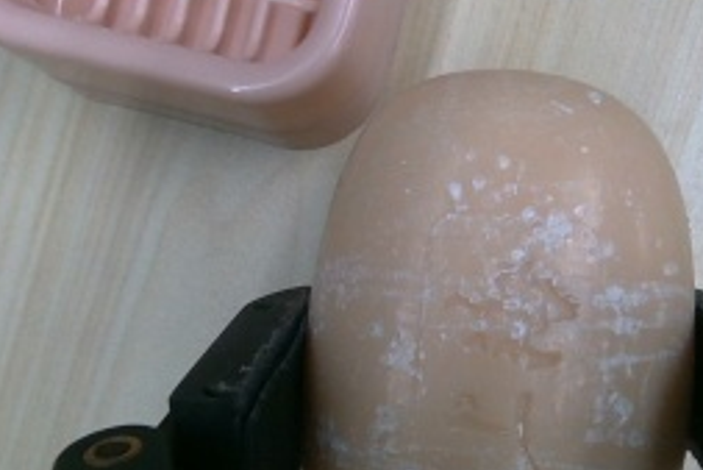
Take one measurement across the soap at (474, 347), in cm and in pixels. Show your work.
Real size ≈ 5.1 cm
Edge pixels: (309, 344), (689, 352)
Size in pixels = √((689 − 309)² + (352 − 344)²) = 380 px
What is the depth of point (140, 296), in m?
0.147
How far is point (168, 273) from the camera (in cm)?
14.7
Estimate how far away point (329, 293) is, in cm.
8.0
